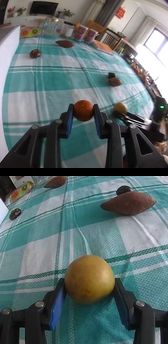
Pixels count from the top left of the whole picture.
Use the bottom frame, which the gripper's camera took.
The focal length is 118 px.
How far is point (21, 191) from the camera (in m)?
0.44
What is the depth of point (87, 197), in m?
0.26
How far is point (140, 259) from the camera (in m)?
0.14
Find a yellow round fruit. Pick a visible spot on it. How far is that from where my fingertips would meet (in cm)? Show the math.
Where the fingertips would meet: pixel (90, 283), depth ≈ 12.9 cm
Yellow round fruit: pixel (90, 281), depth ≈ 9.3 cm
Ahead = object depth - fingertip depth = 9.3 - 12.9 = -3.6 cm
Right of the fingertips ≈ 0.0 cm
Down from the fingertips ≈ -1.2 cm
Straight-line distance = √(ahead² + right² + down²) = √((-3.6)² + 0.0² + (-1.2)²) = 3.8 cm
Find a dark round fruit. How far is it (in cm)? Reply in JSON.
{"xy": [123, 190], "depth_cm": 18.8}
